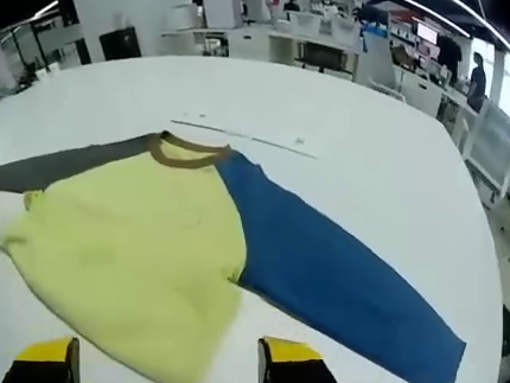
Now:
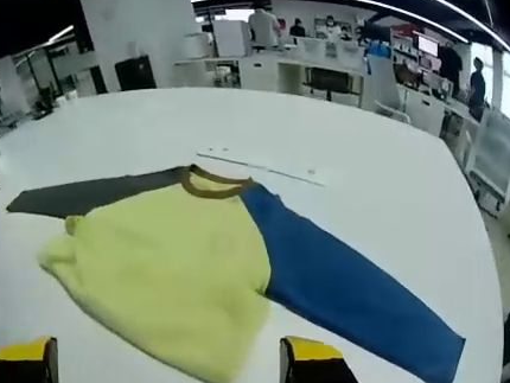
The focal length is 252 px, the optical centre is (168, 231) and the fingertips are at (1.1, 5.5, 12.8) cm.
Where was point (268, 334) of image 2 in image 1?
[240, 332]
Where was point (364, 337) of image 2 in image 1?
[352, 337]
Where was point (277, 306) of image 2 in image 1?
[252, 297]
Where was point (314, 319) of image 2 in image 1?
[295, 313]
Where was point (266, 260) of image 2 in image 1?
[241, 241]
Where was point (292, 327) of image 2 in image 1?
[268, 324]
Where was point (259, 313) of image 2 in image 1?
[229, 306]
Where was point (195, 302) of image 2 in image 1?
[155, 291]
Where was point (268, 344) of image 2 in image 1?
[236, 344]
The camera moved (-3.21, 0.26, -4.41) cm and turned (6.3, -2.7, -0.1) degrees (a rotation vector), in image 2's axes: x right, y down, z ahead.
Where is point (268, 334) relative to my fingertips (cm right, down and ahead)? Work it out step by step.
In image 1: (240, 332)
Lens distortion: too large to triangulate
Depth ~ 23.5 cm
Right of the camera ~ 10.7 cm
Down from the camera ~ 11.0 cm
From the fingertips = (right, down, depth) - fingertips = (10.7, 11.0, 23.5) - (1.1, 5.5, 12.8) = (9.6, 5.5, 10.7) cm
If I closed now, would that point be between the fingertips? no
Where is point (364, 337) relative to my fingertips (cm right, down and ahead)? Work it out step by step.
In image 1: (352, 337)
Lens distortion: too large to triangulate
Depth ~ 19.3 cm
Right of the camera ~ 21.5 cm
Down from the camera ~ 11.6 cm
From the fingertips = (right, down, depth) - fingertips = (21.5, 11.6, 19.3) - (1.1, 5.5, 12.8) = (20.4, 6.1, 6.5) cm
If I closed now, would that point be between the fingertips? no
